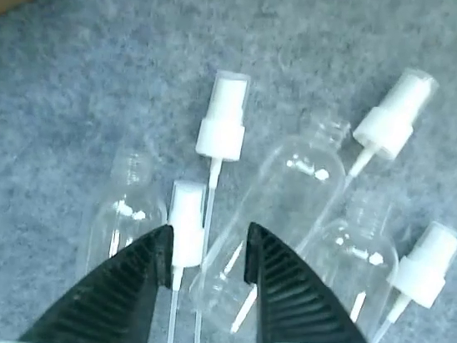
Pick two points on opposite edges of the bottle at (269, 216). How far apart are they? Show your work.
Actual size ~ 4.1 cm
Edges: (242, 200), (304, 238)
Size in the image = sqrt((304 - 242)**2 + (238 - 200)**2) = 73 px
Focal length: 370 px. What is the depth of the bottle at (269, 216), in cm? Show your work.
Distance from the camera = focal length * actual size / size in the image = 370 * 4.1 / 73 = 20.8 cm
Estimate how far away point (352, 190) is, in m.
0.205
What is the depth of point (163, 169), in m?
0.205
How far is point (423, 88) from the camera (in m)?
0.183
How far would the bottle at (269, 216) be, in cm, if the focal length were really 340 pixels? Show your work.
Distance from the camera = focal length * actual size / size in the image = 340 * 4.1 / 73 = 19.1 cm
